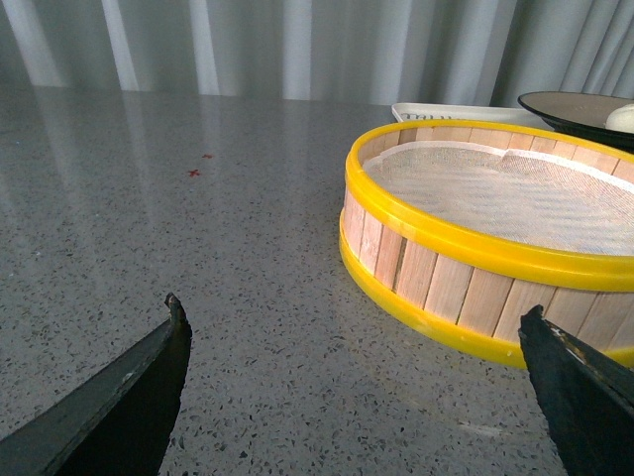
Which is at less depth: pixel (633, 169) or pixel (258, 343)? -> pixel (258, 343)
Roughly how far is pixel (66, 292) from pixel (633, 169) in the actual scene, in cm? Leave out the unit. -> 39.6
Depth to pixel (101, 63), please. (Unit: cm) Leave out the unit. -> 68.3
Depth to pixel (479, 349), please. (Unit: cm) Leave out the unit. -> 19.9
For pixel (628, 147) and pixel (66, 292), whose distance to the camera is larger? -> pixel (628, 147)
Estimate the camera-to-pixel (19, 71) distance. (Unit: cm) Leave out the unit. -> 67.6
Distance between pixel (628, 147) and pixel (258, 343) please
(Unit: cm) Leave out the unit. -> 37.0
